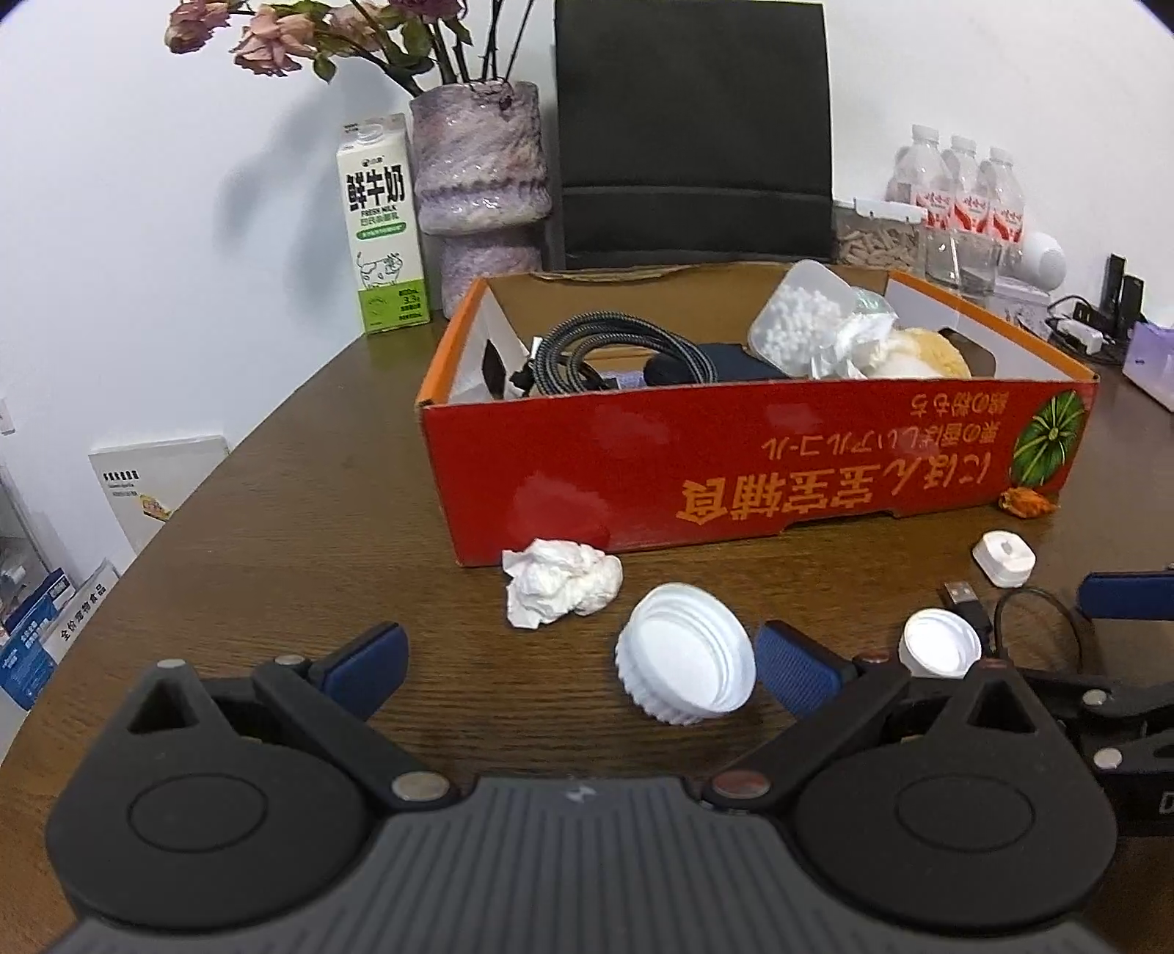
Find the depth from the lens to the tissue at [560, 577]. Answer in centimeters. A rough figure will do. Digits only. 18
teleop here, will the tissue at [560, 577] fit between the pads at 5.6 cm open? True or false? True.
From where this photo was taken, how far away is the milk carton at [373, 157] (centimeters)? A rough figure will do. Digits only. 44
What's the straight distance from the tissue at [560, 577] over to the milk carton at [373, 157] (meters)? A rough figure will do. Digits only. 0.49
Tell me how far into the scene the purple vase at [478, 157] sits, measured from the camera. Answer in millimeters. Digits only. 418
